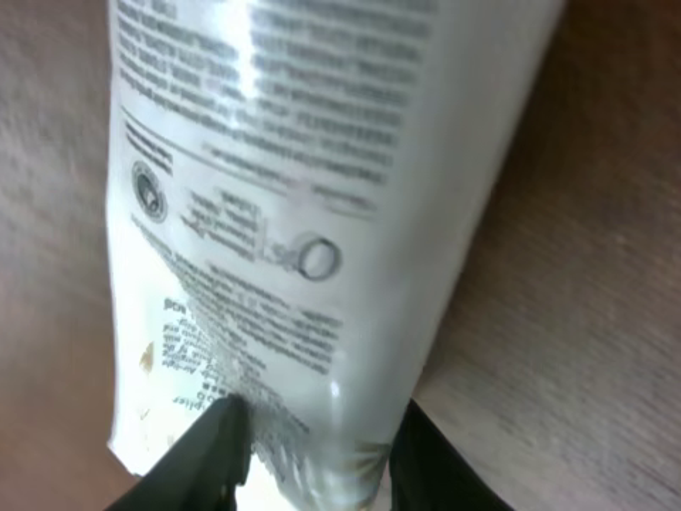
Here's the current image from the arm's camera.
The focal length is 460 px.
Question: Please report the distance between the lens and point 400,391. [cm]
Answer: 7.5cm

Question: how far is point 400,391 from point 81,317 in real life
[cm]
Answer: 9.0cm

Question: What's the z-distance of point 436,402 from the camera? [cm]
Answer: 10.3cm

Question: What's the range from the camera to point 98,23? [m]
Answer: 0.087m

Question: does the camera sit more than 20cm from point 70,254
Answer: No

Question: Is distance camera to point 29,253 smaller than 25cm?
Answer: Yes

